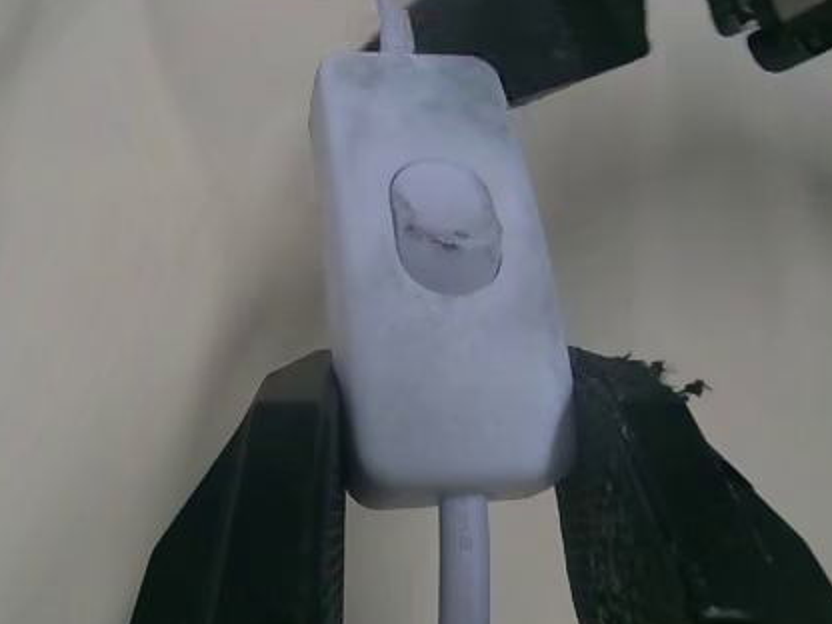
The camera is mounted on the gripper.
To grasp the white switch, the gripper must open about 1.3 cm.
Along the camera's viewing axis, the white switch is 8.7 cm out.
